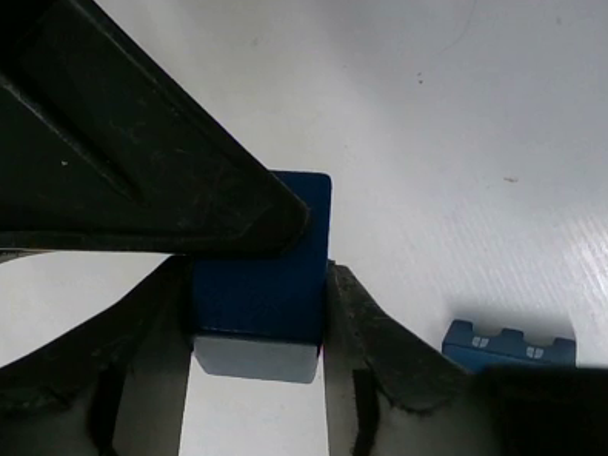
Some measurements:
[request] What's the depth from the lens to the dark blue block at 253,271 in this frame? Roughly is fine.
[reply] Approx. 132 mm
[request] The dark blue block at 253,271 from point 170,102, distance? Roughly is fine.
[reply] Approx. 40 mm
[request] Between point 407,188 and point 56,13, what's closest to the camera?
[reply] Point 56,13
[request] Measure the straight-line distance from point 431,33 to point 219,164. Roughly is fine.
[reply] Approx. 196 mm
